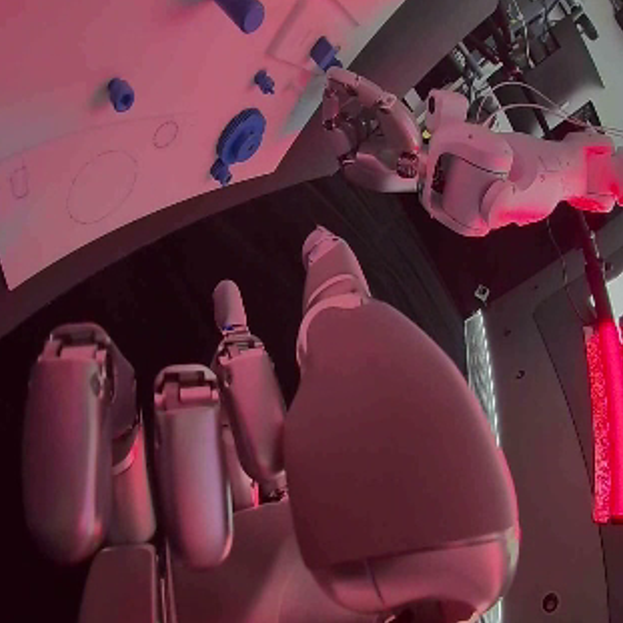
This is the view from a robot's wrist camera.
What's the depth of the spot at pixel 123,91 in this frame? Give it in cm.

10.5cm

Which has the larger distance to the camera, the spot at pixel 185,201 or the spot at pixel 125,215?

the spot at pixel 185,201

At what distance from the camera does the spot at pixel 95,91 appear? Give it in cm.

10.2cm

